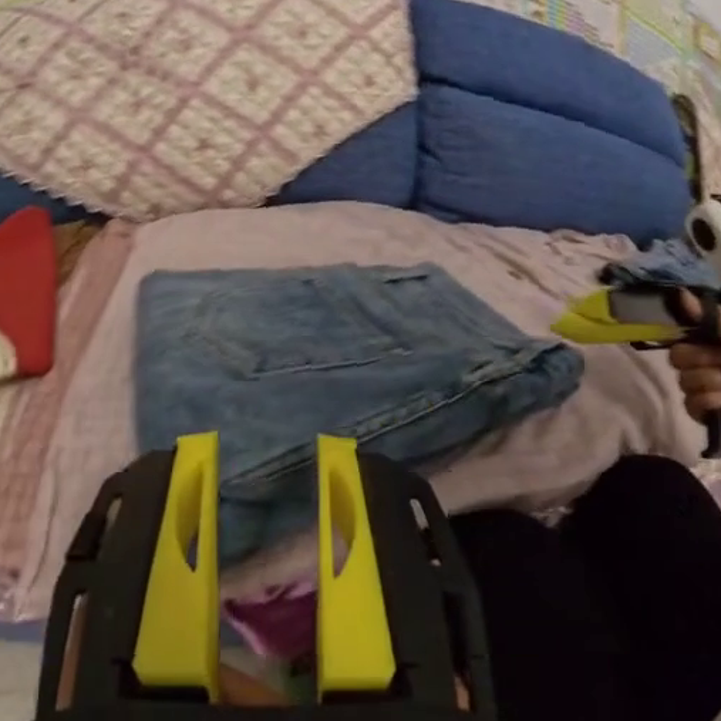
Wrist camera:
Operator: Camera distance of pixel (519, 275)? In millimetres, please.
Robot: 639 mm.
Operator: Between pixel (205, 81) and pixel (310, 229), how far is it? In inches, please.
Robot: 12.9 in.
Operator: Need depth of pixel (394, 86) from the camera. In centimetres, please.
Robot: 68.8 cm.
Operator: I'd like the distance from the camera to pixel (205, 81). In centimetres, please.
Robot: 57.9 cm.
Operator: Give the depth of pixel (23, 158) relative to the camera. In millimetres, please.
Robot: 507 mm.
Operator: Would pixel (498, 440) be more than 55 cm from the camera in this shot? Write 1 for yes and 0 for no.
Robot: 0
